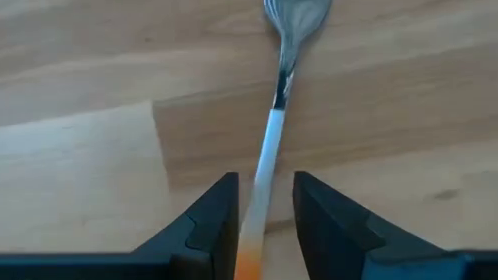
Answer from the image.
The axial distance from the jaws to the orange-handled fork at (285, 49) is 15 millimeters.
